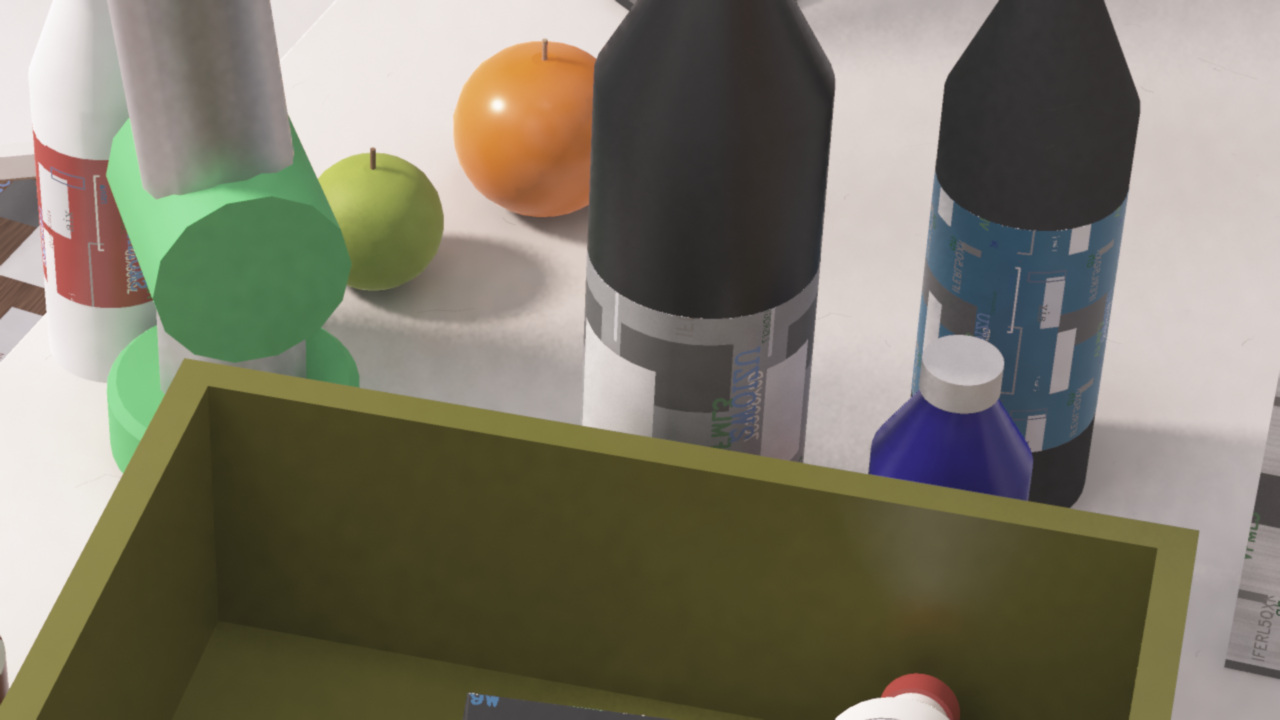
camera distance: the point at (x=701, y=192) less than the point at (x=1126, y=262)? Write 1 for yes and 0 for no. 1
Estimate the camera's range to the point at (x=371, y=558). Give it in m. 1.37
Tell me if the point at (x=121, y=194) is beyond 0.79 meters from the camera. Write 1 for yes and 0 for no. 1
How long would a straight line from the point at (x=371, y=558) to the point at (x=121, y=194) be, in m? 0.18
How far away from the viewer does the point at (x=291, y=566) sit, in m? 1.38
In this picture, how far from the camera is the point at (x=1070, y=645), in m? 1.32
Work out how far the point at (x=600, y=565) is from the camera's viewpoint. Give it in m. 1.35
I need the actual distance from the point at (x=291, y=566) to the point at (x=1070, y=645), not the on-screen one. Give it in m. 0.30
